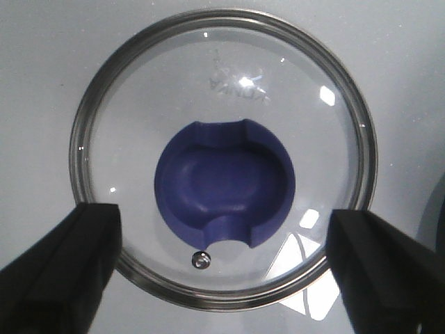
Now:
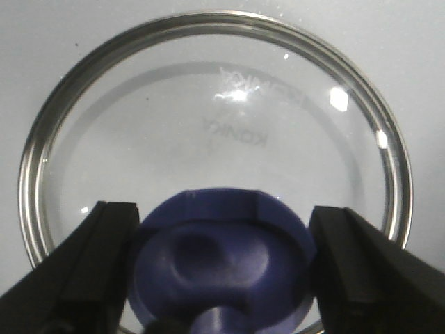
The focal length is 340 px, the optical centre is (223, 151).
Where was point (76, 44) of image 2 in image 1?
out of view
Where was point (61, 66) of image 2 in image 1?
out of view
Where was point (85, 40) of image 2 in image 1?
out of view
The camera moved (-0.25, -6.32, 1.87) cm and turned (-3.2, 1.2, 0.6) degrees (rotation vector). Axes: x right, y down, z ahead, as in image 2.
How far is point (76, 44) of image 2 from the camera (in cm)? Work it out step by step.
In image 1: out of view, so can't triangulate
Depth by eye ~ 16.7 cm
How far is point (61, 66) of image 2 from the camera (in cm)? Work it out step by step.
In image 1: out of view, so can't triangulate
Depth by eye ~ 16.8 cm
